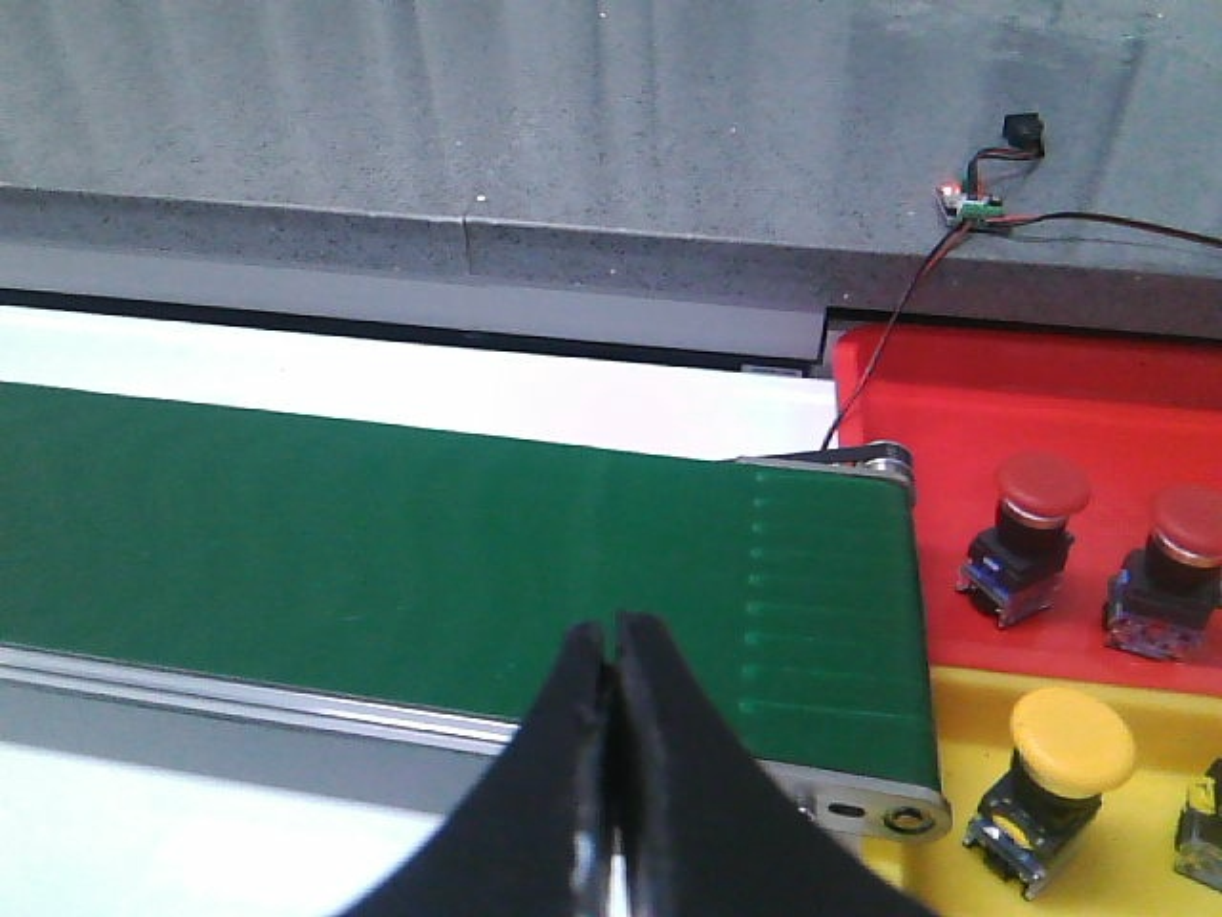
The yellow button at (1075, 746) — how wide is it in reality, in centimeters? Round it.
About 4 centimeters, judging by the image.

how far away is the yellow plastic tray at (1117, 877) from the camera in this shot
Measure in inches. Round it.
Roughly 14 inches.

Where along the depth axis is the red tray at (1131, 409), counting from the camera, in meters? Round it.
About 0.56 meters.

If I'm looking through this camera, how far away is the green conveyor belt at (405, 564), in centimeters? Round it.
It's about 38 centimeters away.

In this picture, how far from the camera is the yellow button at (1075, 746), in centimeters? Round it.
Depth: 30 centimeters.

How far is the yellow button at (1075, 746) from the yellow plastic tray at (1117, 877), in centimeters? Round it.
9 centimeters or so.

